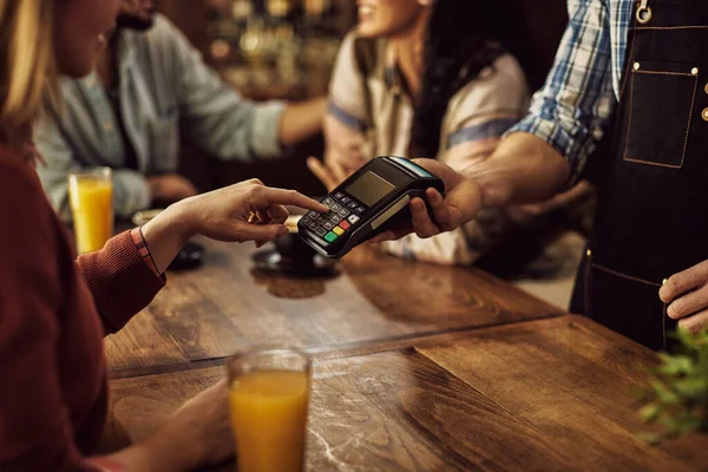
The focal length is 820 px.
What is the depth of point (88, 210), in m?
1.917
